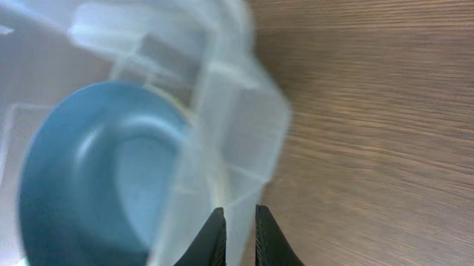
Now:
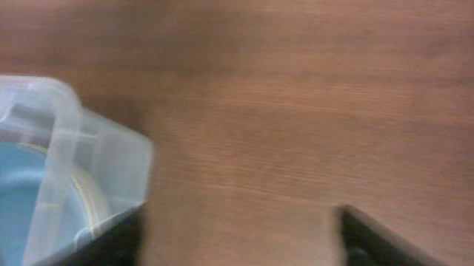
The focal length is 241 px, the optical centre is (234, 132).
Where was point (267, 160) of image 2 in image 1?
[445, 116]
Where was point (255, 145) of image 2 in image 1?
[424, 91]
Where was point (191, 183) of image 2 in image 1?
[313, 141]
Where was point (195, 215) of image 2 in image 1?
[316, 184]
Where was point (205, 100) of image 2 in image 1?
[340, 28]
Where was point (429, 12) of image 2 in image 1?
out of view
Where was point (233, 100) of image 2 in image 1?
[388, 23]
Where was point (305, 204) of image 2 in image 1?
out of view
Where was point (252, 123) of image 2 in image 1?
[419, 58]
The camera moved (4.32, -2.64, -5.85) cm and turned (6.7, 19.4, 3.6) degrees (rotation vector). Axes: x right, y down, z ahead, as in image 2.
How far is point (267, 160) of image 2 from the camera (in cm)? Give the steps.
Same point in image 1: (445, 116)
Lens distortion: small
With the camera's turn undone = (445, 116) rotated by (-6.7, -19.4, -3.6) degrees = (330, 136)
Shift in x = 330 − 267 = 63 px
Pixels from centre = 330 − 234 = 96 px
Depth = (focal length × move right − pixels from centre × move ahead) ÷ shift = (241 × 4.32 − 96 × (-5.85)) ÷ 63 = (1041.12 − (-561.6)) ÷ 63 = 1602.72 ÷ 63 = 25.4 cm
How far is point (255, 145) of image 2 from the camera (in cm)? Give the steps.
Same point in image 1: (424, 91)
Lens distortion: small
With the camera's turn undone = (424, 91) rotated by (-6.7, -19.4, -3.6) degrees = (313, 117)
Shift in x = 313 − 255 = 58 px
Pixels from centre = 313 − 234 = 79 px
Depth = (focal length × move right − pixels from centre × move ahead) ÷ shift = (241 × 4.32 − 79 × (-5.85)) ÷ 58 = (1041.12 − (-462.15)) ÷ 58 = 1503.27 ÷ 58 = 25.9 cm
